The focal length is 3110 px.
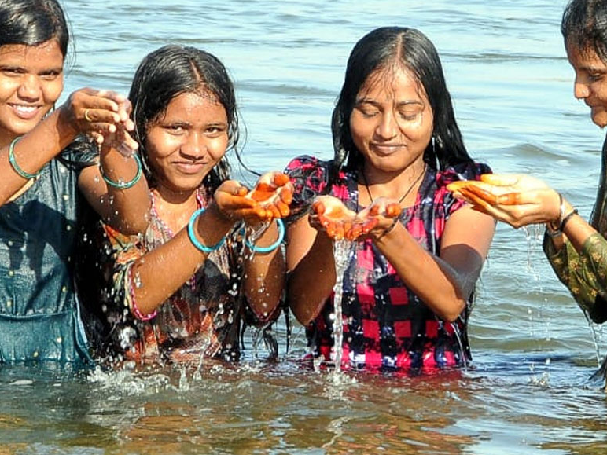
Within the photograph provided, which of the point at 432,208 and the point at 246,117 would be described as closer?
the point at 432,208

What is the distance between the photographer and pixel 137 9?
27956 mm

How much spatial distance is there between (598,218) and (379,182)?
89cm

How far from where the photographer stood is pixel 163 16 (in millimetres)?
27440

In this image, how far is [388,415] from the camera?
1036cm

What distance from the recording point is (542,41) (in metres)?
26.2

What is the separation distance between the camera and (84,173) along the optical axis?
10703 millimetres

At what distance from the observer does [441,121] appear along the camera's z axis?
10.7 m

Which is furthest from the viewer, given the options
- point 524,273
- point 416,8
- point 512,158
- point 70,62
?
point 416,8

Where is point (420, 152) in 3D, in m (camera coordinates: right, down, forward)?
(0.40, -0.26, 10.65)

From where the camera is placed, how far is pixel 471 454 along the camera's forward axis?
9701 millimetres

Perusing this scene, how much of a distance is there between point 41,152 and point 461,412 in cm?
193

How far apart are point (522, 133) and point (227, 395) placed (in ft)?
31.1

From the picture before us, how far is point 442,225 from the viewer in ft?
35.4

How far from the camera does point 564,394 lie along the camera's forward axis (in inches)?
437

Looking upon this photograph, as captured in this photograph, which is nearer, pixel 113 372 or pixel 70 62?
pixel 113 372

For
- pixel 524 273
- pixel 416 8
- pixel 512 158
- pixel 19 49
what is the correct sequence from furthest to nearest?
pixel 416 8 > pixel 512 158 > pixel 524 273 > pixel 19 49

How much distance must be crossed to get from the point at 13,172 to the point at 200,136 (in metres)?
1.16

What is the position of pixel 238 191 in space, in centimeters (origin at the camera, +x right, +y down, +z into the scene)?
(-20, -11, 960)

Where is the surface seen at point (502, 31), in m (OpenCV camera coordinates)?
(1.73, -1.70, 26.91)

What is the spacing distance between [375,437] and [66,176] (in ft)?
5.30

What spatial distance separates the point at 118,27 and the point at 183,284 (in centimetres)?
1604

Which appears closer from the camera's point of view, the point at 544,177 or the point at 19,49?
the point at 19,49
